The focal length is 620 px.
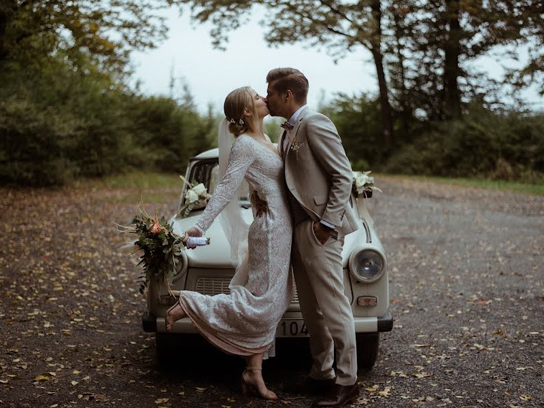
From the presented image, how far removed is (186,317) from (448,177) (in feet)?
72.9

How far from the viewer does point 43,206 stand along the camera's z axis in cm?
1385

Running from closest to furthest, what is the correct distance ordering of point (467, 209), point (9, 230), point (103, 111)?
point (9, 230) → point (467, 209) → point (103, 111)

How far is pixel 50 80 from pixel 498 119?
16.3 m

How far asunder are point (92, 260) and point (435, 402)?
603cm

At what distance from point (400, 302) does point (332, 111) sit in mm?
26945

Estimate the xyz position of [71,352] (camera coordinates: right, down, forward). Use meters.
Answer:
(-1.59, 1.17, 4.92)

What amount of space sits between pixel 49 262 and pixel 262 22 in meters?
19.4

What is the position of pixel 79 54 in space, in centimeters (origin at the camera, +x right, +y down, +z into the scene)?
(-586, -455, 1897)

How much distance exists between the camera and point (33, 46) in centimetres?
1716

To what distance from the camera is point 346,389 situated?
3732mm

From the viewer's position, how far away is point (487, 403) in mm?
3814

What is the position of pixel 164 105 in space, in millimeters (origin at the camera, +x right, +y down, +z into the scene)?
(-4511, -4167, 26179)

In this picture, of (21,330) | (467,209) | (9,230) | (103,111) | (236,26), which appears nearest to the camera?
(21,330)

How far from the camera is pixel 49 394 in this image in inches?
157

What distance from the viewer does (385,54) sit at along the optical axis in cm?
2907

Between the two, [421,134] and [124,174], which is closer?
[124,174]

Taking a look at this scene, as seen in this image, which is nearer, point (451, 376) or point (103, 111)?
point (451, 376)

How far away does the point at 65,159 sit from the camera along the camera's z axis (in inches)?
714

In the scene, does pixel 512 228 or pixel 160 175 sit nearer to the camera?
pixel 512 228

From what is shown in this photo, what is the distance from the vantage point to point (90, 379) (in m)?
4.30

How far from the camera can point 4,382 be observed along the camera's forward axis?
4177 mm

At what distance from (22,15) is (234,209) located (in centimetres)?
1182
